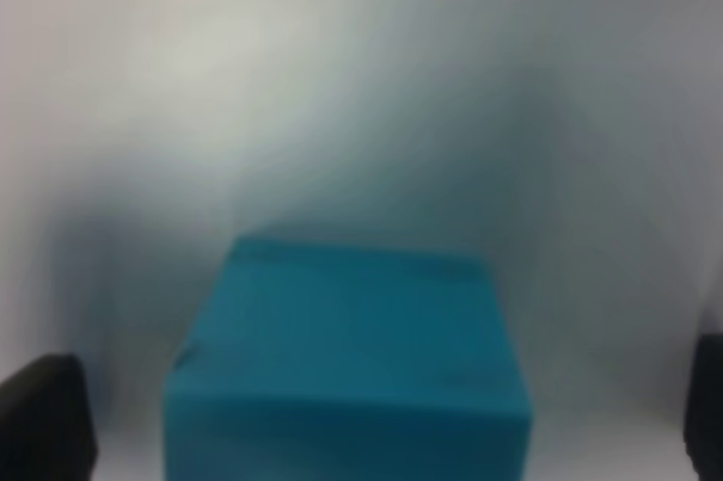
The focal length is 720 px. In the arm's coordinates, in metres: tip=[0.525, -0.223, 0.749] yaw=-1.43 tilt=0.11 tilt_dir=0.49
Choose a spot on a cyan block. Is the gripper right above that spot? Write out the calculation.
Cyan block: at (298, 380)
Spot straight below the gripper: (382, 383)
Error right in the picture ≈ -0.011 m
Error up in the picture ≈ 0.013 m
Picture right, in the arm's axes = (cos(yaw), sin(yaw)) = (cos(-1.43), sin(-1.43)) = (0.140, -0.990)
Picture up, in the arm's axes = (-sin(yaw), cos(yaw)) = (0.990, 0.140)
Move = error right × picture right + error up × picture up = -0.011 × (0.140, -0.990) + 0.013 × (0.990, 0.140) = (0.011, 0.013) m
Goal = tip + move = (0.525, -0.223) + (0.011, 0.013) = (0.536, -0.210) m
Distance to move = √(0.011² + 0.013²) = 0.017 m
Lined up (within 0.02 m)? 0.017 < 0.02, so yes
